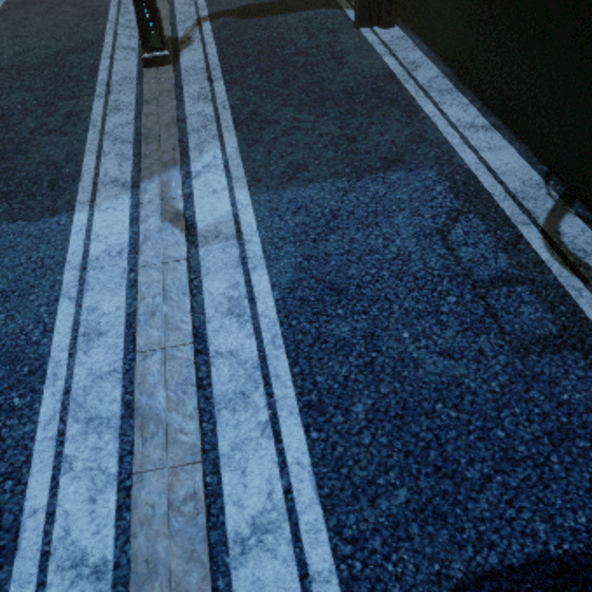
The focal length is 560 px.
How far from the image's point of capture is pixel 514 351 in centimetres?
509

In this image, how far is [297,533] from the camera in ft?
13.2

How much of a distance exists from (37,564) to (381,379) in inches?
119

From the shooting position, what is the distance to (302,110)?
8550mm

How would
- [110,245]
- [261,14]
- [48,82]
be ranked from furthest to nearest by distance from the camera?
1. [261,14]
2. [48,82]
3. [110,245]

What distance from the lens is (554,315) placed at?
5.38m

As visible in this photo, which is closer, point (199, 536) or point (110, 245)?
point (199, 536)

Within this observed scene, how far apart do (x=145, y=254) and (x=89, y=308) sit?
3.04ft

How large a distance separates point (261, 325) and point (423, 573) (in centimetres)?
254

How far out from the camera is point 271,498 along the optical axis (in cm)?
420

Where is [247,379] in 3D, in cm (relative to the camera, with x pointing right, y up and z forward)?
(-45, -74, 498)

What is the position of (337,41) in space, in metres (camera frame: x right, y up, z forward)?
(0.76, 4.80, 10.46)

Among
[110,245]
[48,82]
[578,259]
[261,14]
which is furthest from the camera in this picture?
[261,14]

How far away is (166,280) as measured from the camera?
5.93m

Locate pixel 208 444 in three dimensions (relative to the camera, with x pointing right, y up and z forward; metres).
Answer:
(-0.73, -1.21, 4.56)

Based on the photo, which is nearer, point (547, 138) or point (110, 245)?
point (110, 245)

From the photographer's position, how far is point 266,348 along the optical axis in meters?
5.23

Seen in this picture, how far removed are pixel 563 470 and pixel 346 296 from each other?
94.2 inches

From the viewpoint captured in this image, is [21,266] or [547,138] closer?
[21,266]

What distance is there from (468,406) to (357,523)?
54.4 inches

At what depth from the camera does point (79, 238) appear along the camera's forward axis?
258 inches

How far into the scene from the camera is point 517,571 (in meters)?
3.80

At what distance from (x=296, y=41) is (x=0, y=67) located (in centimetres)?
583
